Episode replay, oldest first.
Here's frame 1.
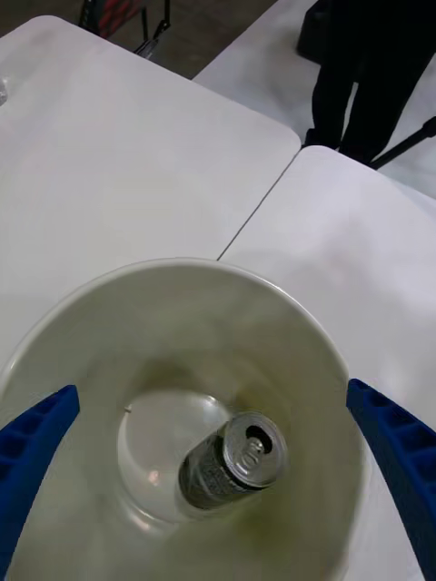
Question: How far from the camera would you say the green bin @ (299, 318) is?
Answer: Close to 22.4cm.

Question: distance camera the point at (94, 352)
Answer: 26.1cm or so.

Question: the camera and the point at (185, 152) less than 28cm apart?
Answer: No.

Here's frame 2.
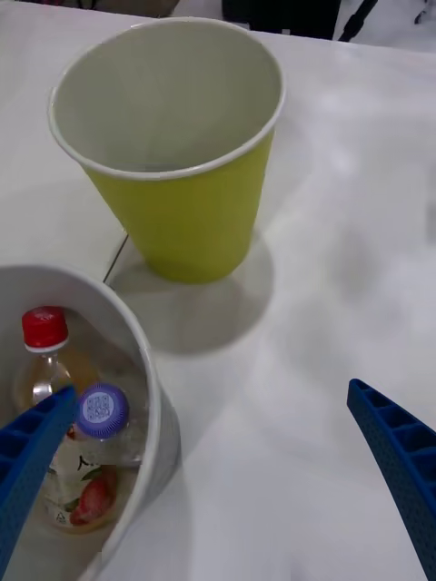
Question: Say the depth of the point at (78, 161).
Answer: 27.6cm, roughly.

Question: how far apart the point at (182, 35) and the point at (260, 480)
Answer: Somewhere around 46.2cm.

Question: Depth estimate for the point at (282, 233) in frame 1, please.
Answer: I'd estimate 52.0cm.

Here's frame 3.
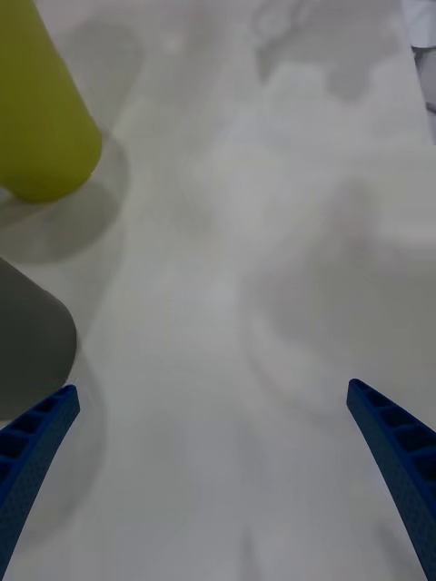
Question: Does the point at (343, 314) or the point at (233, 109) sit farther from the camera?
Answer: The point at (233, 109) is further away.

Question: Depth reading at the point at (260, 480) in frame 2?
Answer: 37.6cm, roughly.

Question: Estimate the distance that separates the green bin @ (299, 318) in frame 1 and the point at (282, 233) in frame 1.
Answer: Just about 31.6cm.

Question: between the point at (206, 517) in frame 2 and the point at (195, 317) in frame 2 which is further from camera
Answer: The point at (195, 317) in frame 2.

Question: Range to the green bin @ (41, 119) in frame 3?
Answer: It's 39.2cm away.

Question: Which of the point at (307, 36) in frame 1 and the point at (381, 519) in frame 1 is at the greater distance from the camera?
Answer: The point at (307, 36) in frame 1, I'd say.

